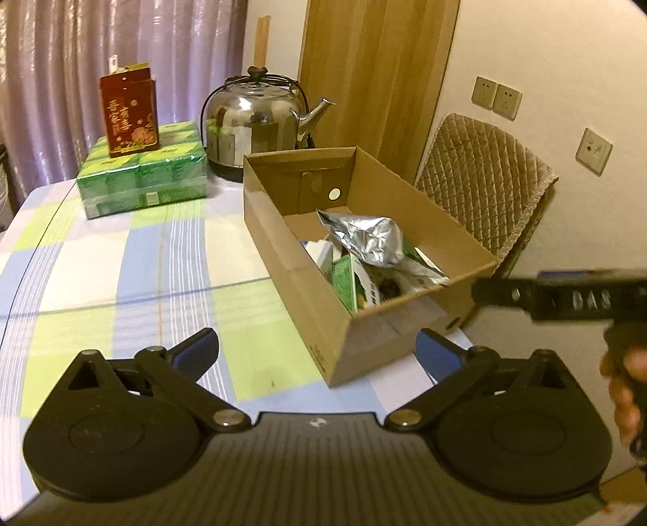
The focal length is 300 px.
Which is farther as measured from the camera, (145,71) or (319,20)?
(319,20)

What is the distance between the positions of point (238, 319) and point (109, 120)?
0.449 metres

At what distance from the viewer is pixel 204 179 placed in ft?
1.786

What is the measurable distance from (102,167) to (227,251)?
1.015ft

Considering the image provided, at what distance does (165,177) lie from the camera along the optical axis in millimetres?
501

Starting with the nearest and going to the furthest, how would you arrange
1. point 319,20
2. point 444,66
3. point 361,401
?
point 361,401, point 319,20, point 444,66

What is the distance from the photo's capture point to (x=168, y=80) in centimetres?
115.2

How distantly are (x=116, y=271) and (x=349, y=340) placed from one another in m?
0.372

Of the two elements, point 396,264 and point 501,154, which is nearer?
point 396,264

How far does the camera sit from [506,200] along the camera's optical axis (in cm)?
67.0

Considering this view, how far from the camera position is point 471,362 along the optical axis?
0.082 meters

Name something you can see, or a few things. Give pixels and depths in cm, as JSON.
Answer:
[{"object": "open cardboard box", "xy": [283, 251], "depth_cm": 33.8}, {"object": "quilted chair", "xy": [485, 182], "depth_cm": 72.8}, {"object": "green wrapped pack", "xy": [142, 174], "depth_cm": 47.5}, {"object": "steel kettle", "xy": [259, 121], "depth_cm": 58.1}, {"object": "crumpled silver foil bag", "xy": [368, 237], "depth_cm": 36.6}, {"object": "red tin", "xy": [130, 113], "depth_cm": 43.7}]

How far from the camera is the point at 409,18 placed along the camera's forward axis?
637 millimetres

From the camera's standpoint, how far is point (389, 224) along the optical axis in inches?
14.36

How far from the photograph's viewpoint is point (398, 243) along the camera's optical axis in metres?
0.348

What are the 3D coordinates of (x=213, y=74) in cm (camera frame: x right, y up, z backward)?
(-51.9, 90.3, -123.1)

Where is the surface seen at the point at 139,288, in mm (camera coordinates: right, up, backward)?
(-258, -44, -381)

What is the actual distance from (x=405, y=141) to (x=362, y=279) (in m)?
0.768
